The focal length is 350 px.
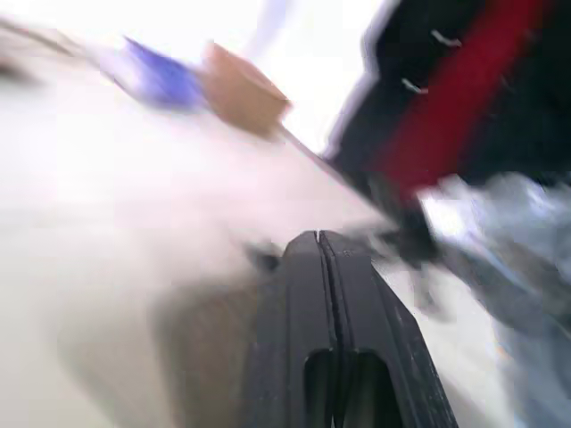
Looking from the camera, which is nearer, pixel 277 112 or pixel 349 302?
pixel 349 302

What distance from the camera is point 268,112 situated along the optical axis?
68.8 centimetres

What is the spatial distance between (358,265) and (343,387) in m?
0.03

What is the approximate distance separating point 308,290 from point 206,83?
66.2 centimetres

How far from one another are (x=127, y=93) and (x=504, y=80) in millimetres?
900

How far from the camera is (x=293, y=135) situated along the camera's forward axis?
860 mm

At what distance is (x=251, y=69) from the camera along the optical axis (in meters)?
0.70

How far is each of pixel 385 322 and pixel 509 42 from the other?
1.07m

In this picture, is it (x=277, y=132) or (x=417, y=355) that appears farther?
(x=277, y=132)

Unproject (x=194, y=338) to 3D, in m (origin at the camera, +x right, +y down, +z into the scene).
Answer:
(-0.058, 0.079, 0.223)

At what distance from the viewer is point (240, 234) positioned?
35.8cm

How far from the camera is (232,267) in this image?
0.31 metres

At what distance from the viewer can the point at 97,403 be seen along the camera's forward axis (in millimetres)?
168

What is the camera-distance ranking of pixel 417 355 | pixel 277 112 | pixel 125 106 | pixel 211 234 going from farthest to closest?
pixel 277 112
pixel 125 106
pixel 211 234
pixel 417 355

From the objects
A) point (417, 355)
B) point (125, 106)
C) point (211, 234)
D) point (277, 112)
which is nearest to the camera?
point (417, 355)

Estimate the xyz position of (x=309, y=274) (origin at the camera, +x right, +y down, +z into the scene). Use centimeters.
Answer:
(0.5, 1.2, 7.1)

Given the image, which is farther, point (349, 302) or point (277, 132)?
point (277, 132)

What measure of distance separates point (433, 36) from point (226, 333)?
3.322 ft

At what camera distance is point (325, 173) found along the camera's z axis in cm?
76.1

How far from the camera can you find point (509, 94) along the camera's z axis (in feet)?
2.91

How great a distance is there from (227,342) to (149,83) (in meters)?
0.41

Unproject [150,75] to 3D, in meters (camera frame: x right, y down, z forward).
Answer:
(-0.192, -0.198, 0.493)

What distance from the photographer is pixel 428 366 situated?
0.06 metres
